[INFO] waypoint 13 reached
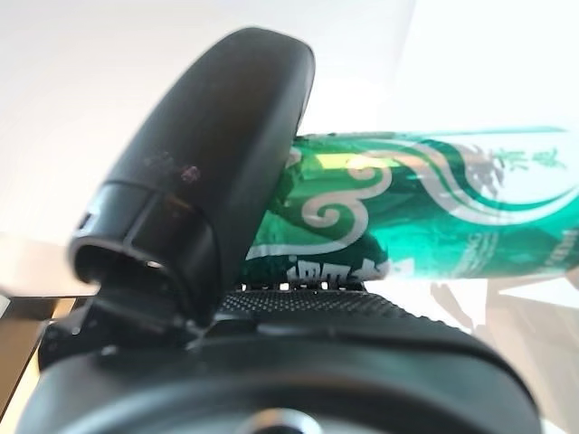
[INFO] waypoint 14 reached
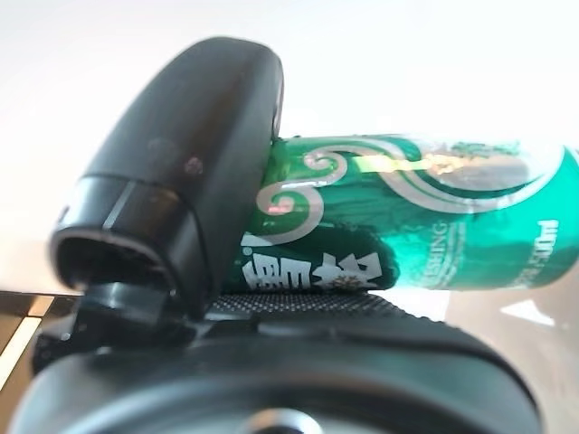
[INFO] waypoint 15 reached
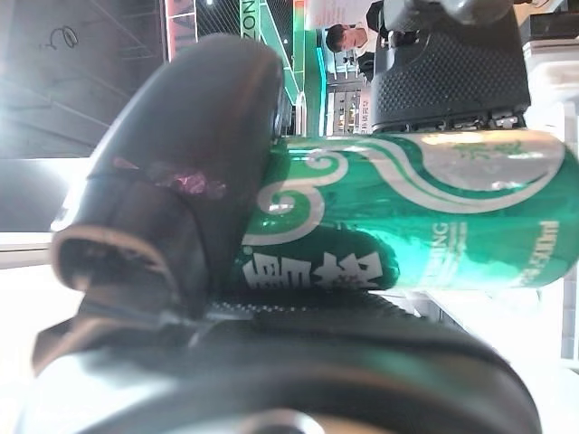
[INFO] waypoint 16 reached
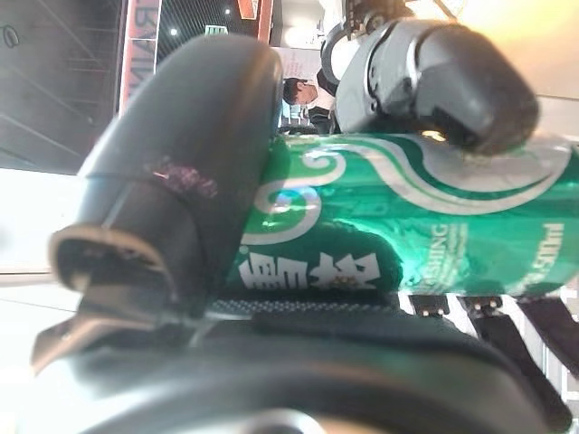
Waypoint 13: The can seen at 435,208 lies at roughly 3.6 inches from the camera.
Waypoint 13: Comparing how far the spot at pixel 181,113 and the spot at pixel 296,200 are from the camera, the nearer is the spot at pixel 181,113.
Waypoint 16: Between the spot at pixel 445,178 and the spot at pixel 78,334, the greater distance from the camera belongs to the spot at pixel 445,178.
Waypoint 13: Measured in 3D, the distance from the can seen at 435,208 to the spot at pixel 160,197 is 3.4 inches.
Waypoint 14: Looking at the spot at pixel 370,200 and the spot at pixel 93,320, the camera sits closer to the spot at pixel 93,320.
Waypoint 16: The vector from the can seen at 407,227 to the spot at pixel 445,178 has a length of 0.6 inches.
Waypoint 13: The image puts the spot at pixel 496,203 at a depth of 3.5 inches.
